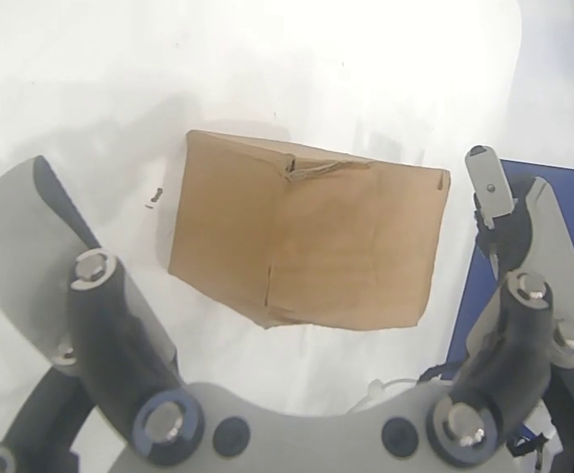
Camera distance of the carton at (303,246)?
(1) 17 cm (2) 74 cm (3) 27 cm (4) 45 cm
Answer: (1)
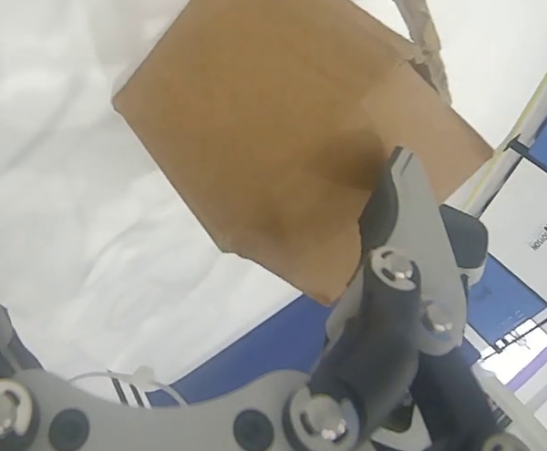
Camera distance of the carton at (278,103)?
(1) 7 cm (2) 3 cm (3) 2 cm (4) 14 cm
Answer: (4)
